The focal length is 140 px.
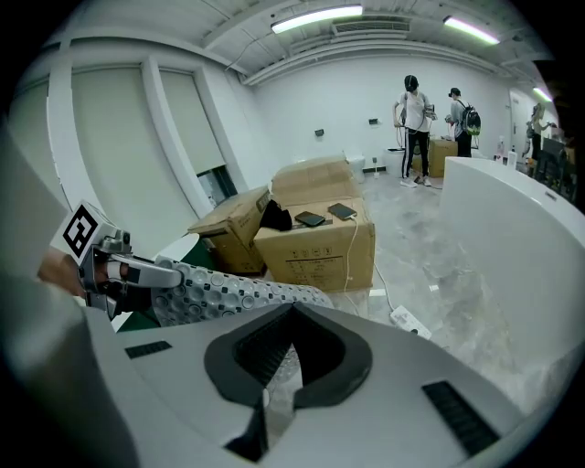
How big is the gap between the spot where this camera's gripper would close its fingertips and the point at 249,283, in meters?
0.116

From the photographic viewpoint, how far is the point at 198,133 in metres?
1.383

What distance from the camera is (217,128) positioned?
60.40 inches

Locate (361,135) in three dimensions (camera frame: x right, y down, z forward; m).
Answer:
(1.396, -2.019, 2.281)

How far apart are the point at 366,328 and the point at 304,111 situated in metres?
3.414

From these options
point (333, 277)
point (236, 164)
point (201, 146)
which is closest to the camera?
point (333, 277)

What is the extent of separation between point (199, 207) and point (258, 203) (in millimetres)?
756

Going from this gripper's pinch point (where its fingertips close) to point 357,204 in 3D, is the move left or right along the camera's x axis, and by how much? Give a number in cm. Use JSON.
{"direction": "right", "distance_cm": 32.7}

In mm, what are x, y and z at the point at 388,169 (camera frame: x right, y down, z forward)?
(1890, -1288, 2245)

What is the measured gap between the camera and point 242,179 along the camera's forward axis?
1.945m

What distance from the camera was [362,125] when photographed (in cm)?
216.4

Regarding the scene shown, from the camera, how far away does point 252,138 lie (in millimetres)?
2156

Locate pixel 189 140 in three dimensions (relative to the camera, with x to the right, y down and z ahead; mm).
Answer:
(-1278, -1175, 1274)

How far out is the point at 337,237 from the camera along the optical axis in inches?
21.49

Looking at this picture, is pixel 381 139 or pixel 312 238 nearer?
pixel 312 238

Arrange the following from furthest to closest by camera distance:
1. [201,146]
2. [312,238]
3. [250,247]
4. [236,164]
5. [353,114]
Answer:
[353,114] → [236,164] → [201,146] → [250,247] → [312,238]

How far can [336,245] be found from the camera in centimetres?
56.9

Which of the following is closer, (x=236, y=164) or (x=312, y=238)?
(x=312, y=238)

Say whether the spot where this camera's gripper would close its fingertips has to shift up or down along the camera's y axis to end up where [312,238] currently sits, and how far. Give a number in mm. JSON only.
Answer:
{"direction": "up", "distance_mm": 40}

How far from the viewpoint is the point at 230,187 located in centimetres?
203.5

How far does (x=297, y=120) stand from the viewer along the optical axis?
240.4cm

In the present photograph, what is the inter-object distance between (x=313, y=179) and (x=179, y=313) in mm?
891

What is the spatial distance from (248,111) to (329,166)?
2.510m

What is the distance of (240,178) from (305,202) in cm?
154.9

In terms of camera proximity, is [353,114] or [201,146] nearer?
[201,146]

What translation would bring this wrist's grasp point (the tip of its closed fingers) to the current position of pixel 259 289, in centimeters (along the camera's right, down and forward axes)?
(-4.5, 3.0, 9.4)

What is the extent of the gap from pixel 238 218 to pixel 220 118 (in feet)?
5.820
